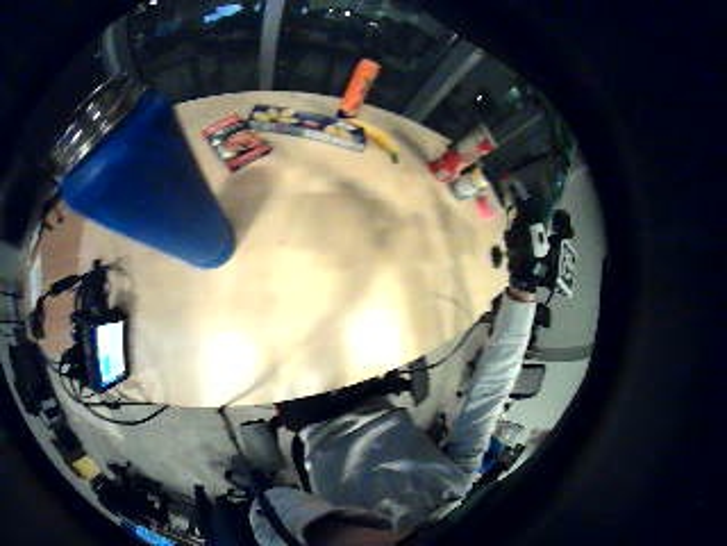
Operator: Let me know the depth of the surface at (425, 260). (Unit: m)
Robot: 0.39
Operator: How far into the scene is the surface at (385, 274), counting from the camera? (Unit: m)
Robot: 0.35
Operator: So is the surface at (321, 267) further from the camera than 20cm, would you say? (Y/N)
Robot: Y
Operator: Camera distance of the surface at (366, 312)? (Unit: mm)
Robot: 340
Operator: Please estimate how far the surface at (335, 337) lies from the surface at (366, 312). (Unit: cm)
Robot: 8
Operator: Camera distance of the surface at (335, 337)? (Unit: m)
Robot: 0.32
